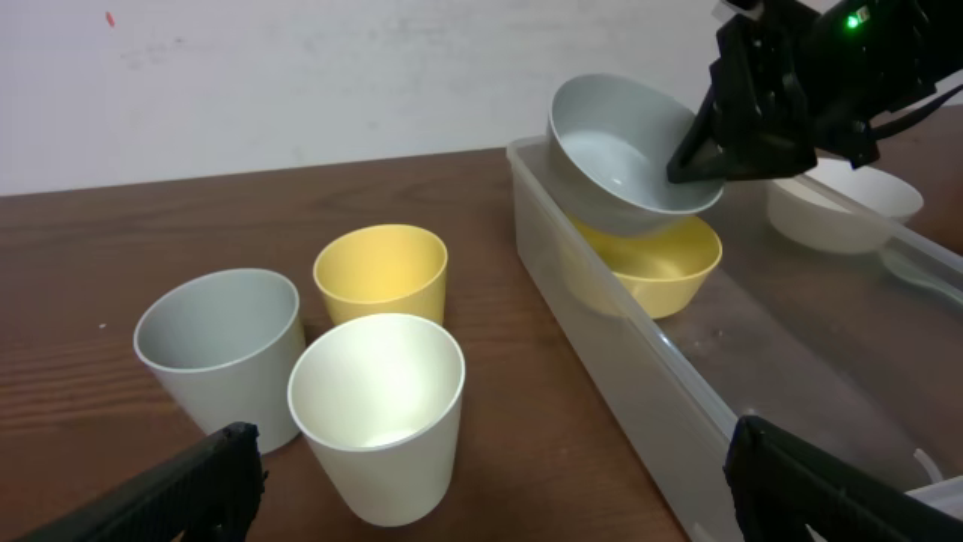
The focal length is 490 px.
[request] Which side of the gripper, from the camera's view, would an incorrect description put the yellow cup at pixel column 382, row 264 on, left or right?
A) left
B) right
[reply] B
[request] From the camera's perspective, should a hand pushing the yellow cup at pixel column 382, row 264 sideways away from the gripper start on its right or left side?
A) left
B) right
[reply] B
